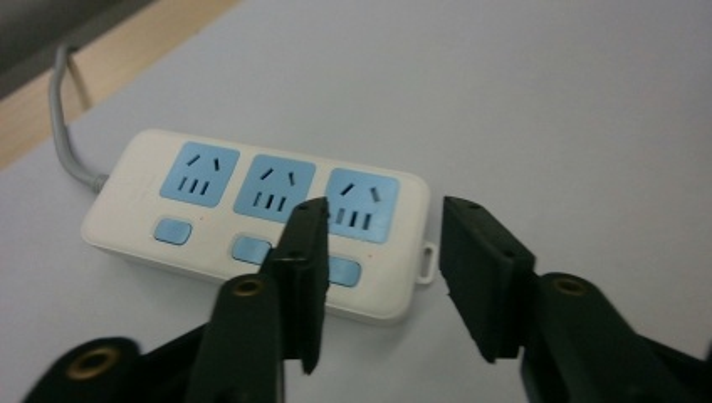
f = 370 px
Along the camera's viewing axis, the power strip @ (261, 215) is 7 in out.
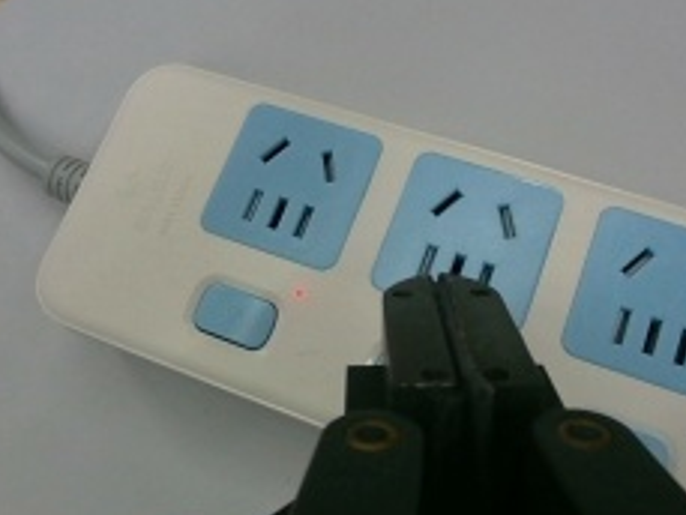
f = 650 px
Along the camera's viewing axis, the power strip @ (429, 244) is 6 in out.
